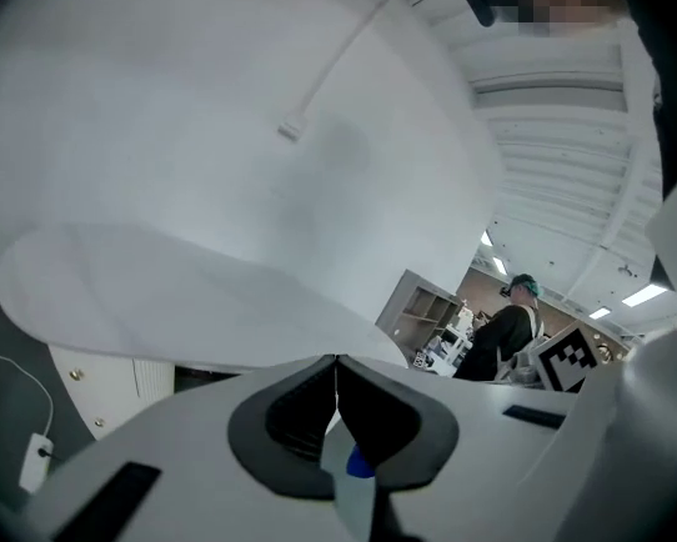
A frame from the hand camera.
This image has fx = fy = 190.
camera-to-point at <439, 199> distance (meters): 1.162
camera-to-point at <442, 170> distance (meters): 1.084
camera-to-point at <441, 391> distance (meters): 0.067
